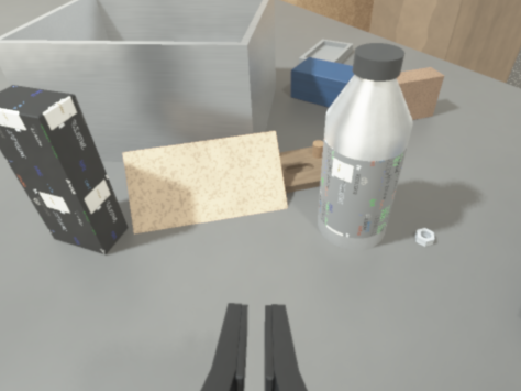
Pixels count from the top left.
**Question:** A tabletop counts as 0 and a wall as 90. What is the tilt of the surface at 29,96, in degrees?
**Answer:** 0

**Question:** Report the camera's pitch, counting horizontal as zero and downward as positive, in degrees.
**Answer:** 43

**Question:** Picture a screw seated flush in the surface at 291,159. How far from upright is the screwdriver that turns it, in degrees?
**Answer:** 1

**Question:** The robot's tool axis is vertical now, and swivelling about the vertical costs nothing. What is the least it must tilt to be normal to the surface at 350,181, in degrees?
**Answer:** 90

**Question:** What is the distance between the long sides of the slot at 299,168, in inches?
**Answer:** 0.5

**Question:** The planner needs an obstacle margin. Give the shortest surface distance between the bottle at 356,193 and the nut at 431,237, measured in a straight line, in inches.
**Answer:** 1.0

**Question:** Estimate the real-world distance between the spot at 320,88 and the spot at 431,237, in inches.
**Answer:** 9.7

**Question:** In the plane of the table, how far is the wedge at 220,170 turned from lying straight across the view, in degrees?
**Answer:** 11

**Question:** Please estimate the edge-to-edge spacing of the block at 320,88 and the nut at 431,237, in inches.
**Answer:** 8.2

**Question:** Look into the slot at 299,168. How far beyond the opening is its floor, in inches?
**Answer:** 0.2

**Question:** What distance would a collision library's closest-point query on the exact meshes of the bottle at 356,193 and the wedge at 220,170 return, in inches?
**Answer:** 1.2

